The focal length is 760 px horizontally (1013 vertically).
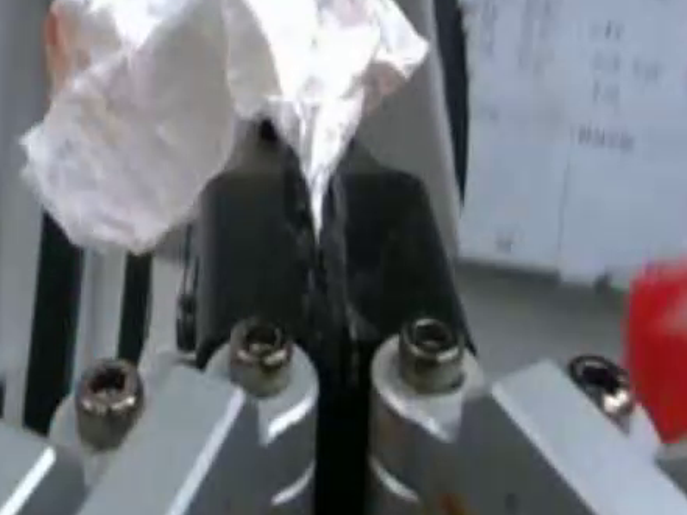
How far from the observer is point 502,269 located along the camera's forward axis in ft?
9.09

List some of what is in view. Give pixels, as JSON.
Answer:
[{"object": "tissue", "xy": [225, 49]}]

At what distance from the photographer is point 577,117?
2747 millimetres

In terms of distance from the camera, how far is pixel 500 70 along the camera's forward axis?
2.71 m

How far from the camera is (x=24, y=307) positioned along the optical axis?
36.95 inches

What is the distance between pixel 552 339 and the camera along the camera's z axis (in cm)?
292.5

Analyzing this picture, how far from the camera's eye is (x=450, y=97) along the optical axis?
1677mm

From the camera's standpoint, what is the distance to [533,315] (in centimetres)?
294.8
